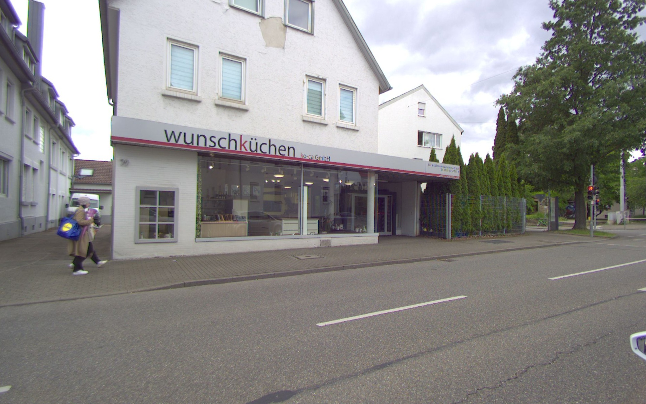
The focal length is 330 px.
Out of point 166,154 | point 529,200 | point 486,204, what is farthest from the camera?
point 529,200

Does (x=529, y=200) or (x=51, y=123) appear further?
(x=529, y=200)

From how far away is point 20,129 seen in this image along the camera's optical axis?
1445cm

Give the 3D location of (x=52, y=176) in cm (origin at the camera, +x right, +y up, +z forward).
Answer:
(-1875, 187, 2277)

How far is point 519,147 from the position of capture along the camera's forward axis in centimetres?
2345

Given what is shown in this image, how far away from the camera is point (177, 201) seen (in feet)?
31.4

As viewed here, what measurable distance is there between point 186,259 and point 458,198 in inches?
510

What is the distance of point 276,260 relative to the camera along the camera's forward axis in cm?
913

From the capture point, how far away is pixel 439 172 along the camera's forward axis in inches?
590

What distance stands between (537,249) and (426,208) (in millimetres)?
5563

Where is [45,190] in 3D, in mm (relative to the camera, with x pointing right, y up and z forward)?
(-16606, 804, 19683)

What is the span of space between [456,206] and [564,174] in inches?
594

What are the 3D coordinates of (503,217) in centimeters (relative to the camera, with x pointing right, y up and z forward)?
(1012, -74, 1885)

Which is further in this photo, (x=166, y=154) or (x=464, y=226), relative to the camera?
(x=464, y=226)

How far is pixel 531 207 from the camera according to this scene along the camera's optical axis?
49.8 m

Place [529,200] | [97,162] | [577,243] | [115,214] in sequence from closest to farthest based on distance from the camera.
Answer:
[115,214]
[577,243]
[97,162]
[529,200]

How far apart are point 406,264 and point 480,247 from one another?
4.73 meters

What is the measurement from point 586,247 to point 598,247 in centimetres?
49

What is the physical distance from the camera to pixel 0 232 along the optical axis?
12.2 m

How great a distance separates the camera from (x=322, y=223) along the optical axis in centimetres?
1494

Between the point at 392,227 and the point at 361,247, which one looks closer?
the point at 361,247

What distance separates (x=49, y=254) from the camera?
883 cm

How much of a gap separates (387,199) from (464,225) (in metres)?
4.56
